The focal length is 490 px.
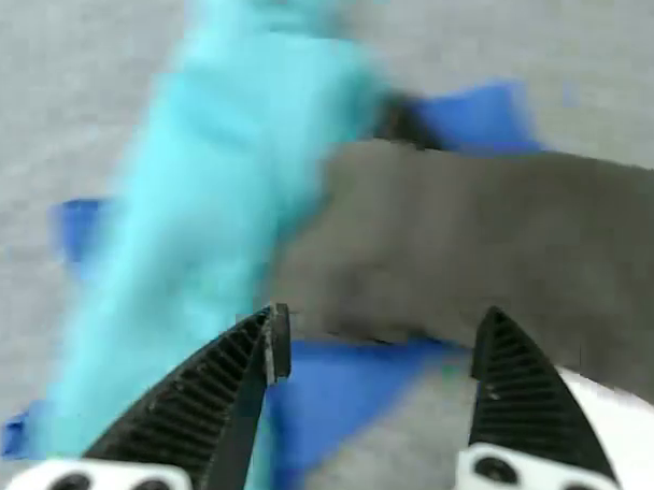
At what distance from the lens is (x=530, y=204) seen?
20.1 cm

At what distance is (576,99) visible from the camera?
0.803 feet

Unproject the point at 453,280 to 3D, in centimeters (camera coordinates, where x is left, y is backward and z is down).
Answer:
(-5.2, -20.4, 1.5)

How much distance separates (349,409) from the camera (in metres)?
0.226

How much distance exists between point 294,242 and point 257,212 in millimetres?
21

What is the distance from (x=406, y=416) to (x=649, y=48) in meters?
0.218

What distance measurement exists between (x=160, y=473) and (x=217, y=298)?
0.462ft

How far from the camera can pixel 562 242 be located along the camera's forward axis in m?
0.197

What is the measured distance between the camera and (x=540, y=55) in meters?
0.243

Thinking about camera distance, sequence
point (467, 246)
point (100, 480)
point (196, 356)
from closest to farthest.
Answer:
point (100, 480), point (196, 356), point (467, 246)

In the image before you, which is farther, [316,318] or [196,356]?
[316,318]

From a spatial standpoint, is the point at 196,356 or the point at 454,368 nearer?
the point at 196,356

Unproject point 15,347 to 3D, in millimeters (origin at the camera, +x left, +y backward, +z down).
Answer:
(138, -214, 46)

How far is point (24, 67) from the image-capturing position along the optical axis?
21.6 cm

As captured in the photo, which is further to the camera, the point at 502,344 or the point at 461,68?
the point at 461,68

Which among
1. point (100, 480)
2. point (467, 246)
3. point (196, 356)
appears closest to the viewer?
point (100, 480)

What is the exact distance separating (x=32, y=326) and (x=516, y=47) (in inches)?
10.27

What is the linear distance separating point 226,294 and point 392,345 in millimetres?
78

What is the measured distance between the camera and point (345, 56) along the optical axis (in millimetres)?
227

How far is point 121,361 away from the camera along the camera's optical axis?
200 mm

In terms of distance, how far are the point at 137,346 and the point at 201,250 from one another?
47 millimetres

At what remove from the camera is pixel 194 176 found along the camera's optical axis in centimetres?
20.7

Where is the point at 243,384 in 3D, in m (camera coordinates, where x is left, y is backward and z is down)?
(0.017, -0.100, 0.029)
